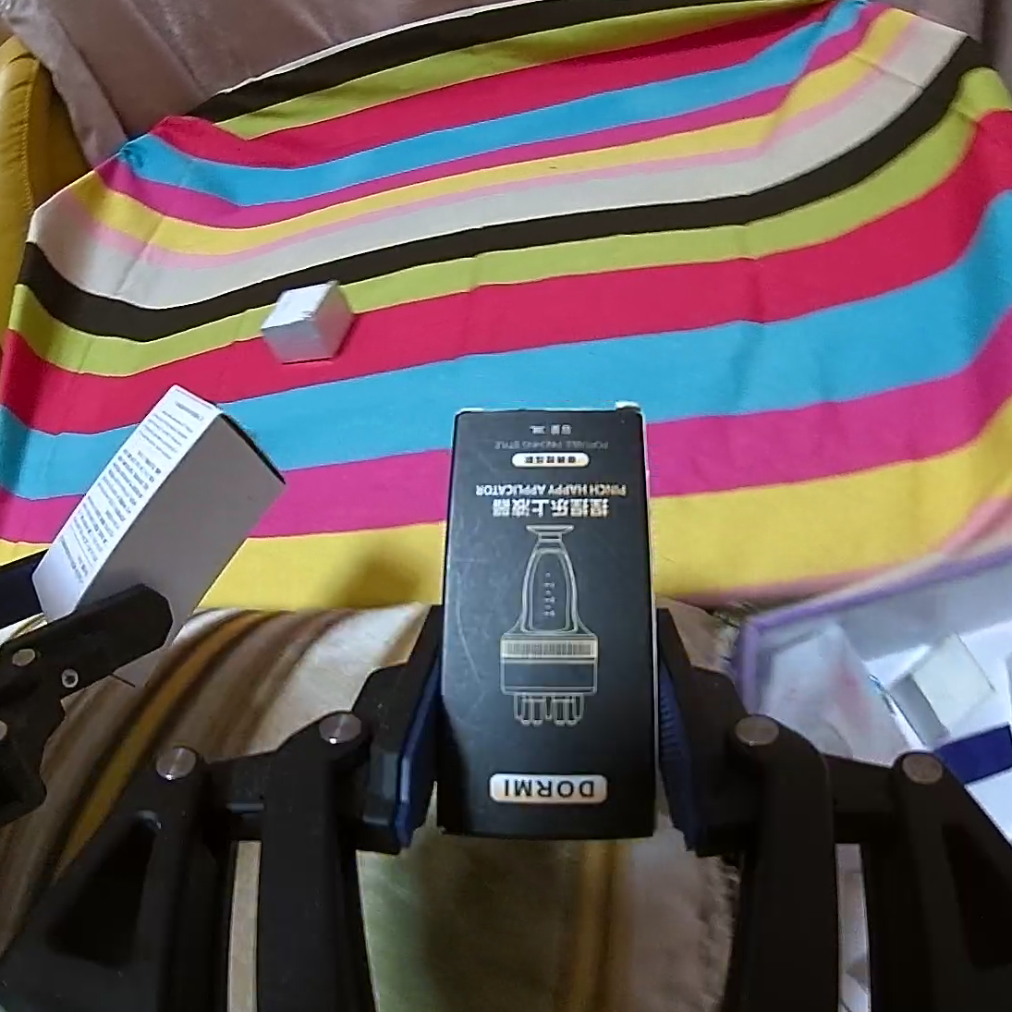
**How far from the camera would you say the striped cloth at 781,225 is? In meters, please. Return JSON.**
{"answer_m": 0.340}

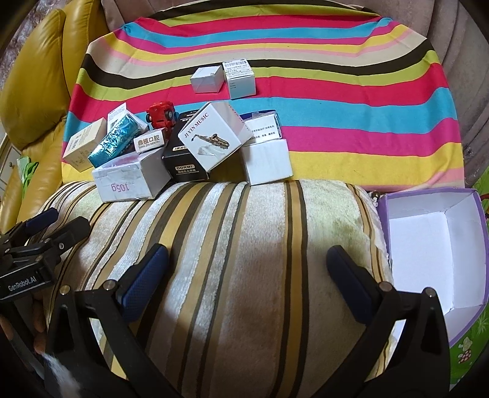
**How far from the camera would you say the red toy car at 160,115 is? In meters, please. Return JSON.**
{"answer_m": 0.211}

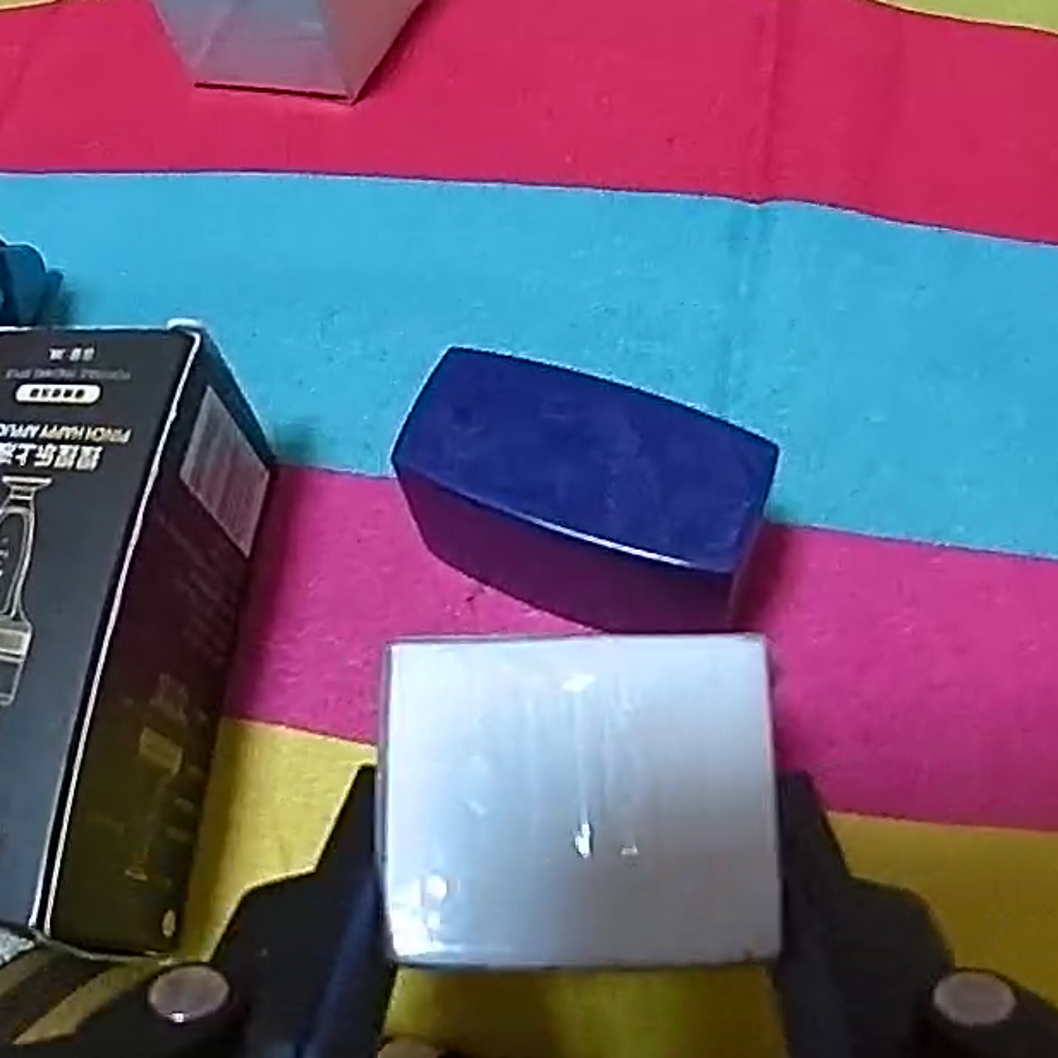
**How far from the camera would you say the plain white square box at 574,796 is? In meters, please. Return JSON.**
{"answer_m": 0.100}

